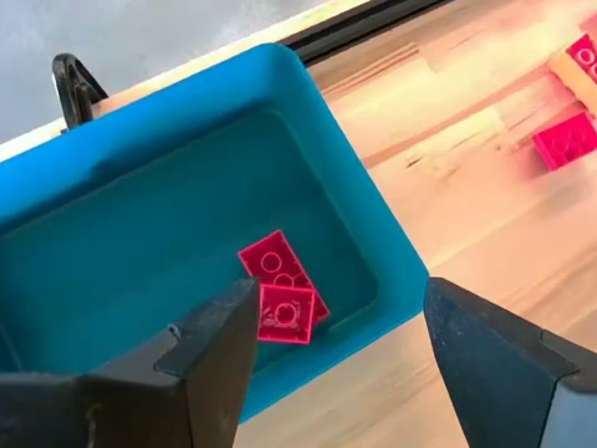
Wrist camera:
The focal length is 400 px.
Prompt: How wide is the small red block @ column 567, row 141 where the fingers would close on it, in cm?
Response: 3.1 centimetres

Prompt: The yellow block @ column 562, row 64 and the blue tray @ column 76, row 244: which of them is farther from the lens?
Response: The yellow block

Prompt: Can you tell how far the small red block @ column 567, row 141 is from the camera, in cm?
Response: 30.6 centimetres

